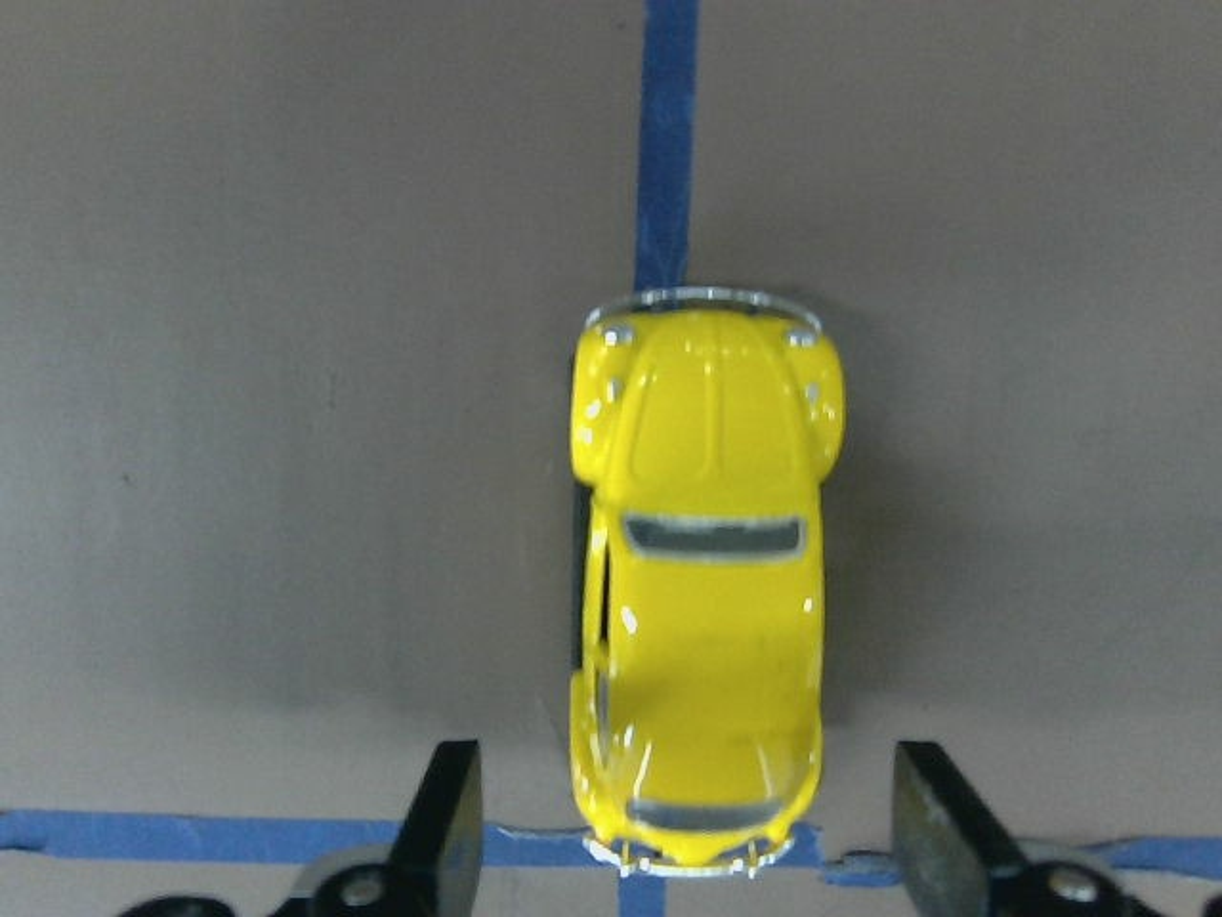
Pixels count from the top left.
the car at pixel (705, 593) - width: 0.04 m
the car at pixel (705, 593) max extent: 0.10 m
